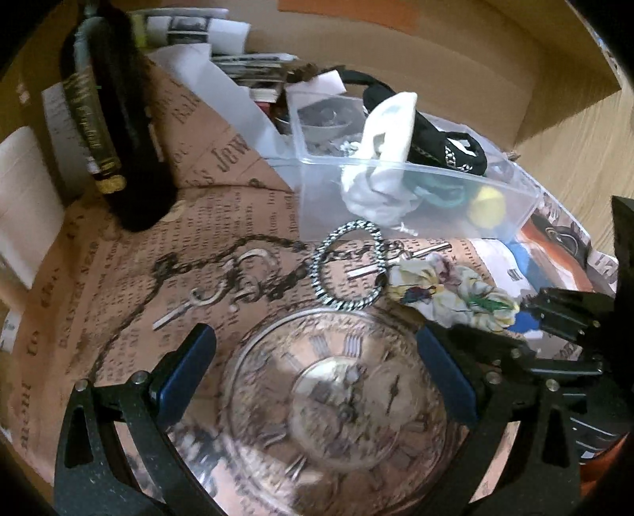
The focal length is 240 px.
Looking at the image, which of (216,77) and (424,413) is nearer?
(424,413)

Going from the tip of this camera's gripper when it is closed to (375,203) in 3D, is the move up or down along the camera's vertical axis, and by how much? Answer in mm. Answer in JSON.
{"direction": "up", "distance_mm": 71}

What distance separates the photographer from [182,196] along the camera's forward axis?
207mm

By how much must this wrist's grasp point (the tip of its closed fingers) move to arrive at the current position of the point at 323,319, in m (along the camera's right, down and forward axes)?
(0.005, 0.003, 0.013)

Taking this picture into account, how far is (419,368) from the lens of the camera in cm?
12.3

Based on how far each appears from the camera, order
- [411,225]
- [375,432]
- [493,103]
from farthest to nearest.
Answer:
[493,103] > [411,225] > [375,432]

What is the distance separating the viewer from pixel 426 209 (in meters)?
0.171

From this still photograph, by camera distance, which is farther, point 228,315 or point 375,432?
point 228,315

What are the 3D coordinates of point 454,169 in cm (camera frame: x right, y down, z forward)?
(9.9, -6.2, 14.6)

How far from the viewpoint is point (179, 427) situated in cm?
8.3

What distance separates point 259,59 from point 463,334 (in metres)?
0.303

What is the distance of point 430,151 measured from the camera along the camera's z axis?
0.482ft

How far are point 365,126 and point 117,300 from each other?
21.0 centimetres

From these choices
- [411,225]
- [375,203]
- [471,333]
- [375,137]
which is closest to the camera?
[471,333]

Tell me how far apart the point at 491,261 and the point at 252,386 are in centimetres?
22.7

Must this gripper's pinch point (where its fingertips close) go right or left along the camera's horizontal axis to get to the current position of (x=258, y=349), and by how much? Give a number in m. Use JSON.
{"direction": "left", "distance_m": 0.031}

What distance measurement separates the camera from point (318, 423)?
9.8cm

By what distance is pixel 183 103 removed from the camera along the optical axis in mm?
155

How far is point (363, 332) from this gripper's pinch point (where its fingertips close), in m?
0.031

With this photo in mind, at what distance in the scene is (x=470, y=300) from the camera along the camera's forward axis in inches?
4.93

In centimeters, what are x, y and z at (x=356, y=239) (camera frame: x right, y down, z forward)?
(3.1, -1.3, 18.7)

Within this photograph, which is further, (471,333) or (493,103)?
(493,103)

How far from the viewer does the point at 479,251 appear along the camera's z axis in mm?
198

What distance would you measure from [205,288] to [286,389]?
82 millimetres

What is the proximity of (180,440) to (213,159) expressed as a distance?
0.211 meters

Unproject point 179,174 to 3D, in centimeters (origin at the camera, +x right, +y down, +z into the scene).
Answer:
(-13.6, -8.2, 20.6)

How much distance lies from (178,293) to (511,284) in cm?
28.1
